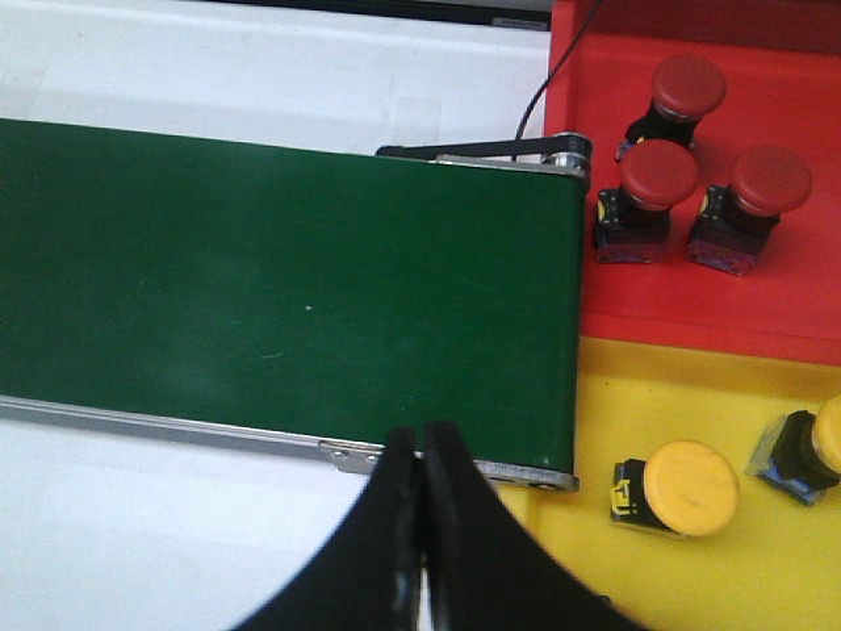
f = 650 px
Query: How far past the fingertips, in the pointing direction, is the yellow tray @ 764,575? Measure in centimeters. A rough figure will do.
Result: Approx. 15 cm
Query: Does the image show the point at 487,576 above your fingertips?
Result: No
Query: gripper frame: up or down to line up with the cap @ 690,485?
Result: Down
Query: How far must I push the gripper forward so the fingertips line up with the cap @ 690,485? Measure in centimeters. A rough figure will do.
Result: Approx. 12 cm
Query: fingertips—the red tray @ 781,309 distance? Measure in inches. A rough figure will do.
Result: Approx. 13 in
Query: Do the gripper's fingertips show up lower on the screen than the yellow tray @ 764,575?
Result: No
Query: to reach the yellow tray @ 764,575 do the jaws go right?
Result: Yes
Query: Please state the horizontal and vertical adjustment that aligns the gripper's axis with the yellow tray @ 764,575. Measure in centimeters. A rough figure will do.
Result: 17 cm right, 17 cm down
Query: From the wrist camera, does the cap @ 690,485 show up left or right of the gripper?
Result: Right
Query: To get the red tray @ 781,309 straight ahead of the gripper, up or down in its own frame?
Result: Down
